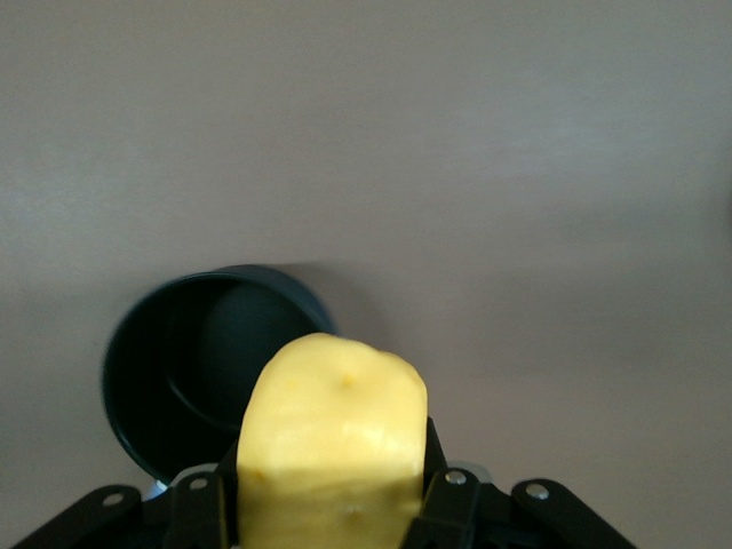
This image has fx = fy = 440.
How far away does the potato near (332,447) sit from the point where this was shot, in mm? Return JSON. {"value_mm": 115}
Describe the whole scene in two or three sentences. A black gripper holds a smooth, pale yellow object with a rounded end. Behind it, to the left, is a dark, round, empty-looking container with an open top. Both are seen against a plain greyish surface.
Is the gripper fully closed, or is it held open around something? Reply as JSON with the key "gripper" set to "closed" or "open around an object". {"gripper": "open around an object"}
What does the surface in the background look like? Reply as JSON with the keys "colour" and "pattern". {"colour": "grey", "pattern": "plain"}
